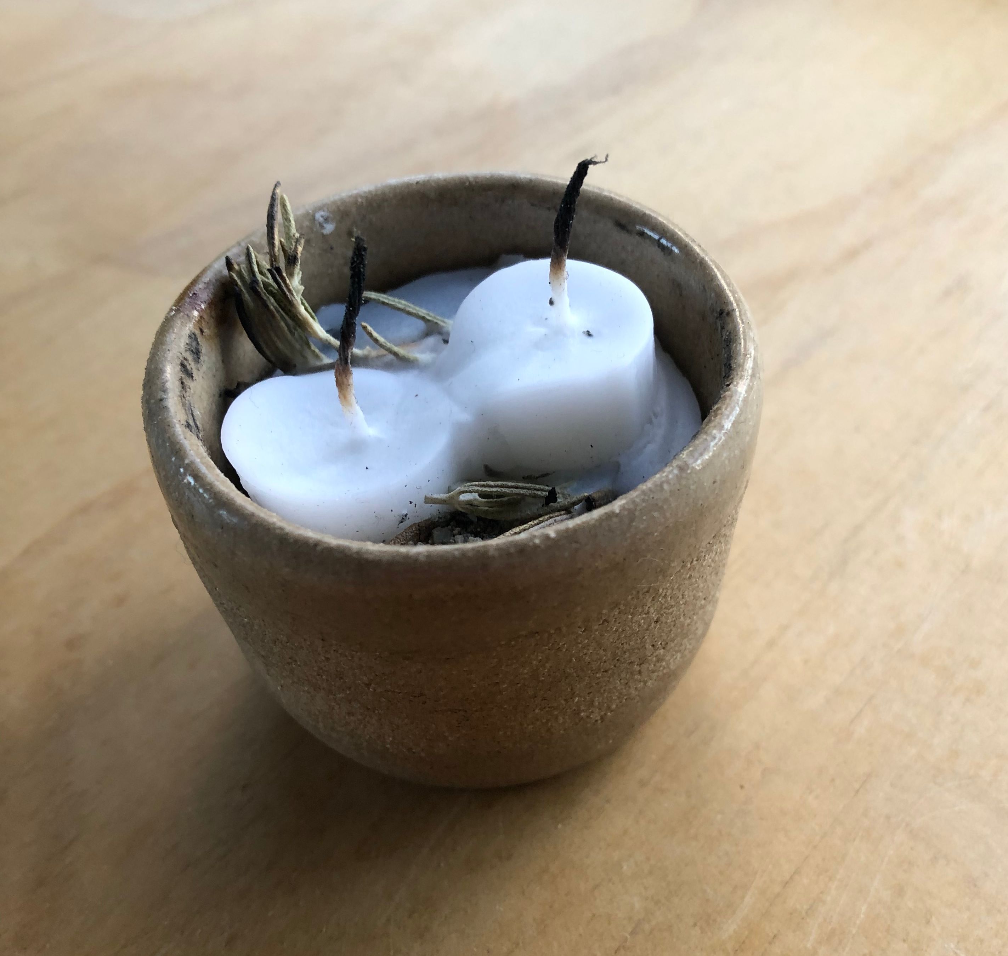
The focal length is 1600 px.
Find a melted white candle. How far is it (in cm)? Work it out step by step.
Position in the image: (471, 405)
Endpoints: (233, 465), (664, 356)
Size in pixels = sqrt((664 - 233)^2 + (465 - 356)^2) = 445 px
Real size ≈ 6.3 cm
Distance = focal length * real size / size in pixels = 1600 * 6.3 / 445 = 22.7 cm
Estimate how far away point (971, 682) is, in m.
0.262
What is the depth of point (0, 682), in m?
0.271
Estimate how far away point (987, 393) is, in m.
0.307
